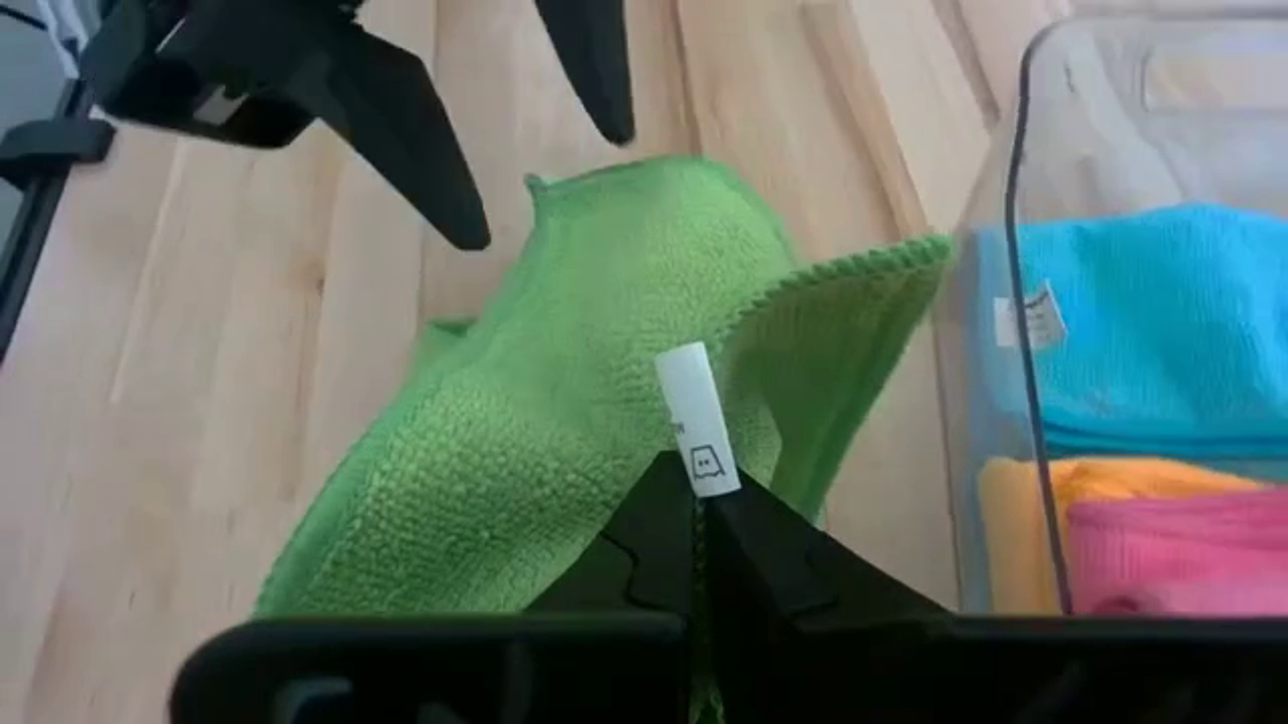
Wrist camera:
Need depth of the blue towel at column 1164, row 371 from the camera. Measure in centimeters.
21 cm
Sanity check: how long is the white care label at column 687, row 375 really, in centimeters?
2 cm
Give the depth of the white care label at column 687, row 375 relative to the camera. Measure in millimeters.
95 mm
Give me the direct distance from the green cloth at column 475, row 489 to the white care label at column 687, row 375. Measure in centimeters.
4 cm
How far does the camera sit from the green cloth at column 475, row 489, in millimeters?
111 mm
